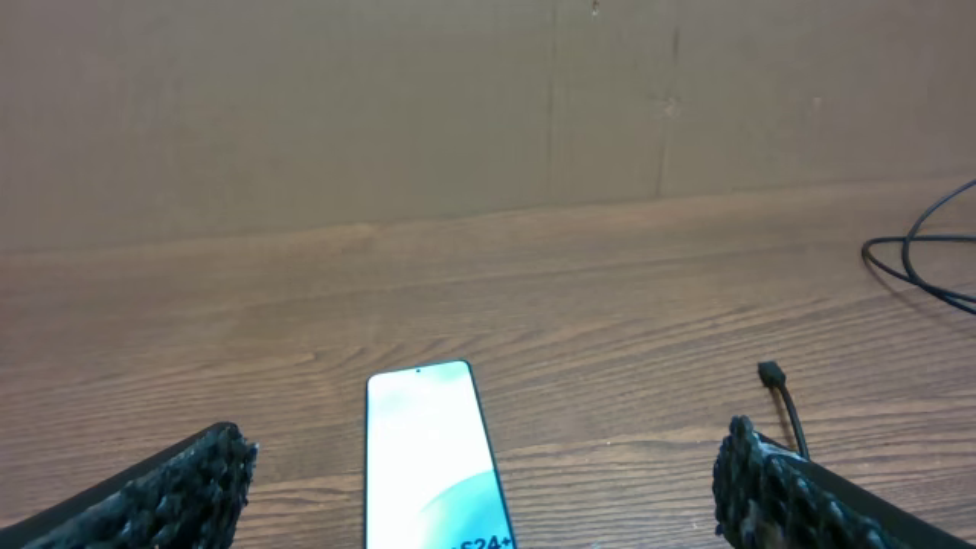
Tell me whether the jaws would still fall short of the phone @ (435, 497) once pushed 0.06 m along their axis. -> Yes
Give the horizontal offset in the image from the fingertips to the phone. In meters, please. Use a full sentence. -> The lateral offset of the phone from the gripper fingertips is 0.028 m to the left.
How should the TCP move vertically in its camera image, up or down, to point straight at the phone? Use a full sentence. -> In the wrist camera frame, the gripper points at the phone by going down.
